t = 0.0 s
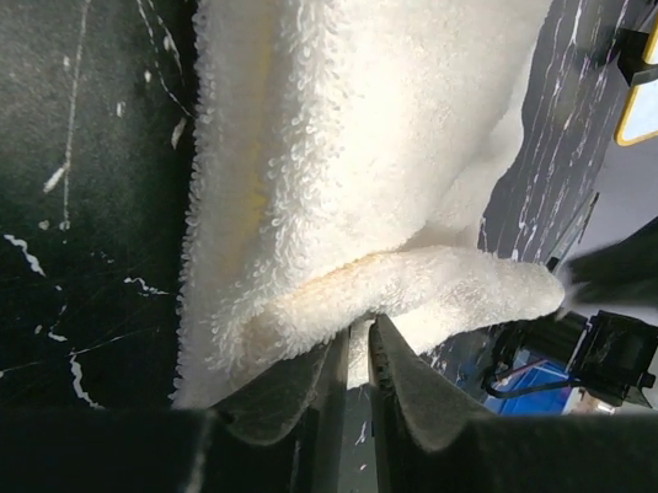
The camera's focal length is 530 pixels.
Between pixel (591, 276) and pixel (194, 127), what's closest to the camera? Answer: pixel (194, 127)
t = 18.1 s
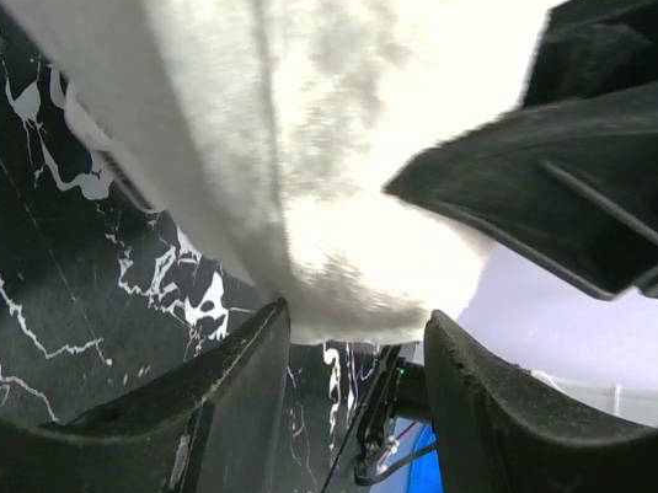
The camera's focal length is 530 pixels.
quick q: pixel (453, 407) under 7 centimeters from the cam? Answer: nope
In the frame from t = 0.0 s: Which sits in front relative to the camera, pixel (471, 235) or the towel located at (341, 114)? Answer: the towel located at (341, 114)
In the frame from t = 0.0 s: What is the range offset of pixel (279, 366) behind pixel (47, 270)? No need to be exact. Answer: 2 centimeters
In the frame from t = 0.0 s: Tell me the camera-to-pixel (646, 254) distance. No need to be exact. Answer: 14 centimeters
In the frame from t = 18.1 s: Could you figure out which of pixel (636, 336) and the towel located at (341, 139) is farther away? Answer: pixel (636, 336)
